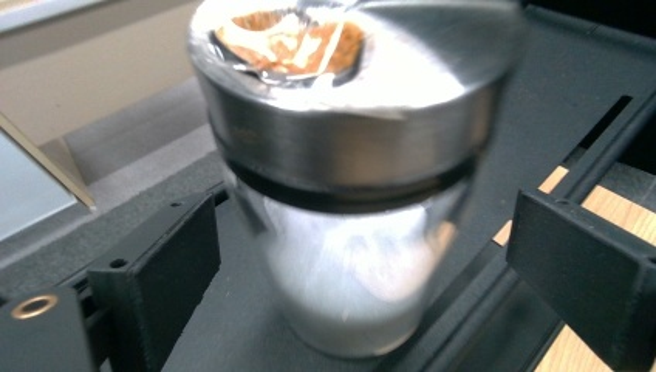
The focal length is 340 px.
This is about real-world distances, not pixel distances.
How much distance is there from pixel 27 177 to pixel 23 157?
101 millimetres

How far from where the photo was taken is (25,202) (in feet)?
5.04

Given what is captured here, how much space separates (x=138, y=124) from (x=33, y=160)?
21.93 inches

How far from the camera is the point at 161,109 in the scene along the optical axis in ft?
6.59

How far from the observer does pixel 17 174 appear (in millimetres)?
1465

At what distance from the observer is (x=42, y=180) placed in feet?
5.04

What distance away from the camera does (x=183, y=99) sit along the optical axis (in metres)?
2.06

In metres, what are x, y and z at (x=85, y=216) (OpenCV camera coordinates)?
(-1.150, 0.142, 1.582)

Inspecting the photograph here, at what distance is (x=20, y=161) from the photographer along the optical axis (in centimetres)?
144.8

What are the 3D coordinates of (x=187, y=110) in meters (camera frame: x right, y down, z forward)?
(-0.834, -0.449, 1.992)

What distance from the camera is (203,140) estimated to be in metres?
1.83

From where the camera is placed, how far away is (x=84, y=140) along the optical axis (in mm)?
1867

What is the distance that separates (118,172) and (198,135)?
1.444 feet

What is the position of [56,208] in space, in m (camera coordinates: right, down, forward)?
(-1.310, 0.107, 1.605)

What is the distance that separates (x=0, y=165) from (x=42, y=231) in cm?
33.8

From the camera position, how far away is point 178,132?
6.136 ft

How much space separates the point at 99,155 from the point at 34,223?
0.43 meters
